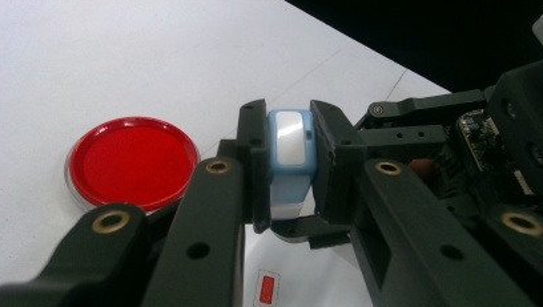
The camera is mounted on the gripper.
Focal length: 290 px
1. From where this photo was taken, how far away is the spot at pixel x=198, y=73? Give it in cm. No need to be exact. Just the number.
28
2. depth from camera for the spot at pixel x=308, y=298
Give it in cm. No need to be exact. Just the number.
17
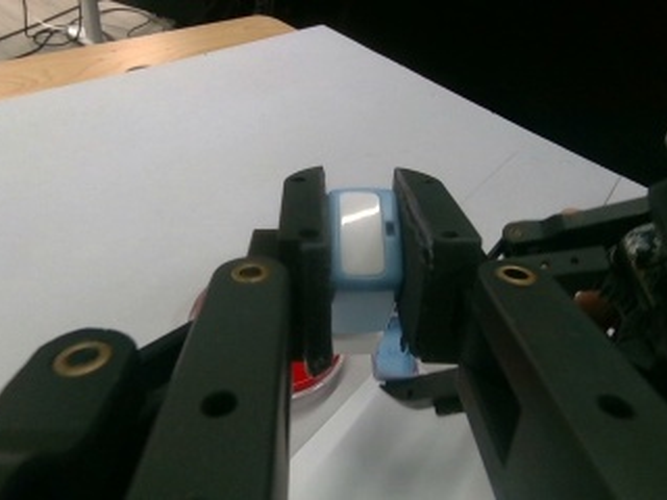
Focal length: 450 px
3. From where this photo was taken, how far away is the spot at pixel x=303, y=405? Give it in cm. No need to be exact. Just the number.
21
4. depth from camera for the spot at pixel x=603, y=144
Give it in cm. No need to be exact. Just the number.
72
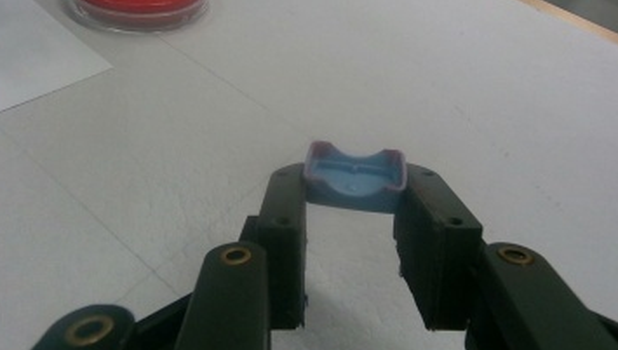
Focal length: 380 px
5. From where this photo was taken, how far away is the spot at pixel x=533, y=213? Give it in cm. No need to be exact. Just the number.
18
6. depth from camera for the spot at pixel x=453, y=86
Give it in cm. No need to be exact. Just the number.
24
